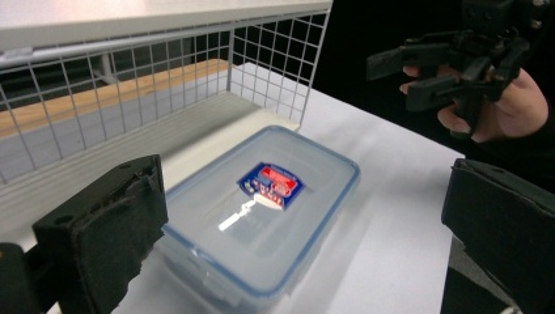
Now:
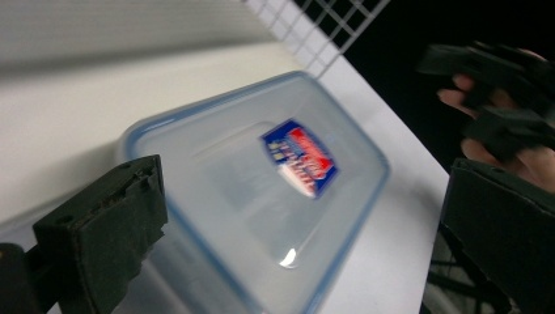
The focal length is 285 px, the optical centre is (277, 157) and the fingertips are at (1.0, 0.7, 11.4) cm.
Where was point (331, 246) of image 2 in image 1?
[303, 238]
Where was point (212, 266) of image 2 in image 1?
[215, 267]
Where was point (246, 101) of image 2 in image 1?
[226, 162]
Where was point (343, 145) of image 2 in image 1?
[309, 166]
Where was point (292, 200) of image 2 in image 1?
[267, 216]
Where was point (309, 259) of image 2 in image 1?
[284, 250]
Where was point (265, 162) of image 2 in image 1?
[244, 197]
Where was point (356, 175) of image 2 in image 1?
[323, 184]
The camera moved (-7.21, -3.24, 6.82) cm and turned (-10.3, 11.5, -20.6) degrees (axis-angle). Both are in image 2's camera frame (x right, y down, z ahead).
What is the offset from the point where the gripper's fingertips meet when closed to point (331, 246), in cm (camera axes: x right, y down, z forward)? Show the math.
In image 1: (303, 238)
Lens distortion: small
Without the rotation = (303, 238) rotated by (10.3, -11.5, 20.6) degrees = (226, 180)
Shift in x = 226 - 331 = -105 px
Pixels from centre = 226 - 277 = -51 px
Depth = (focal length · move right - pixels from centre · move ahead) / shift = (285 · (-7.21) - (-51) · 6.82) / (-105) = (-2054.85 - (-347.82)) / (-105) = -1707.03 / (-105) = 16.3 cm
Right of the camera = (x - centre x) · depth / focal length = (331 - 277) · 16.3 / 285 = 3.1 cm
Down from the camera = (y - centre y) · depth / focal length = (246 - 157) · 16.3 / 285 = 5.1 cm
Offset = (right, down, depth) - fingertips = (3.1, 5.1, 16.3) - (1.0, 0.7, 11.4) = (2.1, 4.4, 4.9) cm
Between the fingers? no
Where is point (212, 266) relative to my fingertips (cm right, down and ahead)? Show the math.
In image 1: (215, 267)
Lens distortion: small
Without the rotation = (215, 267) rotated by (10.3, -11.5, 20.6) degrees = (129, 179)
Shift in y = 179 - 266 = -87 px
Pixels from centre = 179 - 157 = 22 px
Depth = (focal length · move down - pixels from centre · move ahead) / shift = (285 · (-3.24) - 22 · 6.82) / (-87) = (-923.4 - 150.04) / (-87) = -1073.44 / (-87) = 12.3 cm
Right of the camera = (x - centre x) · depth / focal length = (212 - 277) · 12.3 / 285 = -2.8 cm
Down from the camera = (y - centre y) · depth / focal length = (266 - 157) · 12.3 / 285 = 4.7 cm
Offset = (right, down, depth) - fingertips = (-2.8, 4.7, 12.3) - (1.0, 0.7, 11.4) = (-3.8, 4.0, 0.9) cm
Between the fingers? no
